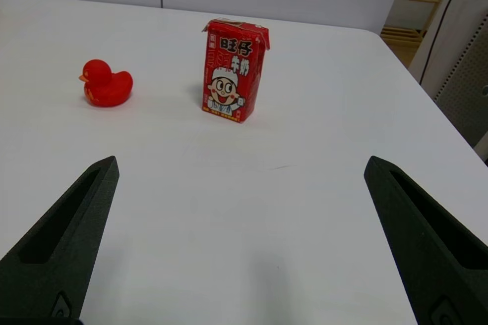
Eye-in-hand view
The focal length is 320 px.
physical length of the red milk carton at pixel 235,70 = 0.091 meters
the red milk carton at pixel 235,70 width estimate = 0.056 meters
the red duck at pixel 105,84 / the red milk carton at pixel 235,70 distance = 0.133 meters
